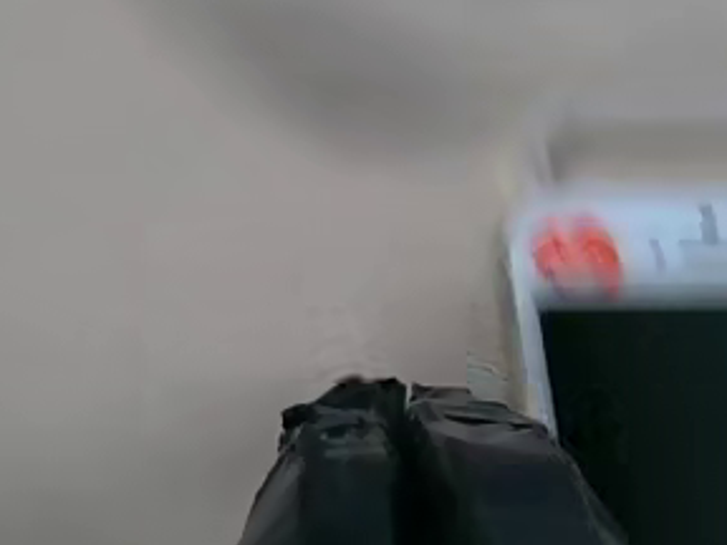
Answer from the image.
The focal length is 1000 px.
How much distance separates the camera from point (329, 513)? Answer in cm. 6.6
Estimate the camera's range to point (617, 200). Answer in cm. 14.3
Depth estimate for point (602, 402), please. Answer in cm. 12.8
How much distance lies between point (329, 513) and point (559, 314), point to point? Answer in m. 0.074
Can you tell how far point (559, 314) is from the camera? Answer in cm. 13.4
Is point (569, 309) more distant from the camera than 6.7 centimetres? Yep
